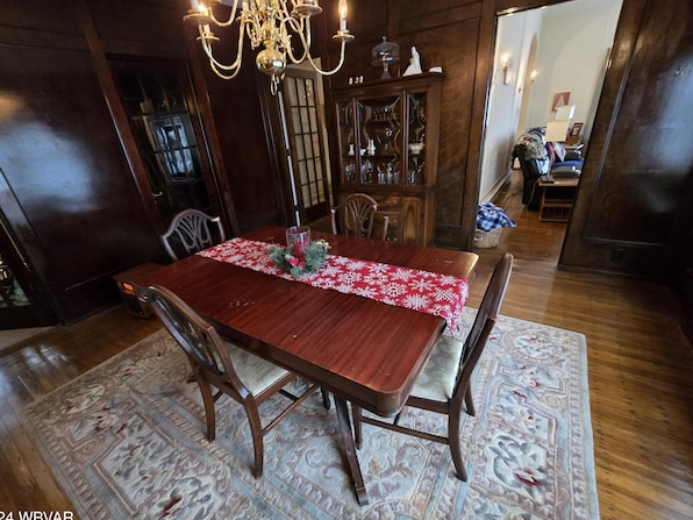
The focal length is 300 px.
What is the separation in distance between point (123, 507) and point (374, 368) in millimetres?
1306

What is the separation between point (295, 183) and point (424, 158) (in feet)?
6.53

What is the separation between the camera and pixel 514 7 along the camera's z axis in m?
2.33

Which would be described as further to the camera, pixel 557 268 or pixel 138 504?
pixel 557 268

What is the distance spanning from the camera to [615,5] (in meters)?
5.66

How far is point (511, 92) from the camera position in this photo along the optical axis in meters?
5.04

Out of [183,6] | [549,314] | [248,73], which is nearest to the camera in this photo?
[549,314]

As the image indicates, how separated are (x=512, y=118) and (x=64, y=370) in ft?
23.5

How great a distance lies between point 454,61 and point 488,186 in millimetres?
2655

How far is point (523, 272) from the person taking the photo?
2829mm

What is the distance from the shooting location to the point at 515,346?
1.95m

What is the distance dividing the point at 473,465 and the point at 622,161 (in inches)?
98.8

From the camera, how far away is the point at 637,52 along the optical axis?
6.98 feet

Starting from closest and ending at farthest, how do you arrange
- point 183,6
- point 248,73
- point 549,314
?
point 549,314
point 183,6
point 248,73

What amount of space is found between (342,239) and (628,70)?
2.34 meters

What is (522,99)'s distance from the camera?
22.3ft

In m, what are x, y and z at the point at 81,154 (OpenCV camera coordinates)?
(-2.12, -0.84, 2.35)

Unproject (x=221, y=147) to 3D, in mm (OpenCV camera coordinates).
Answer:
(-1398, -1253, 3317)

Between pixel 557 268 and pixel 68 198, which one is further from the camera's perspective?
pixel 557 268

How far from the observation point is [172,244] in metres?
3.21

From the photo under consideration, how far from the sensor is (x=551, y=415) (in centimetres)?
150

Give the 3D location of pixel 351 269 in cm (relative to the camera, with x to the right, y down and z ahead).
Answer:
(2, 5, 149)

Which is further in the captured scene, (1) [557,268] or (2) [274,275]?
(1) [557,268]
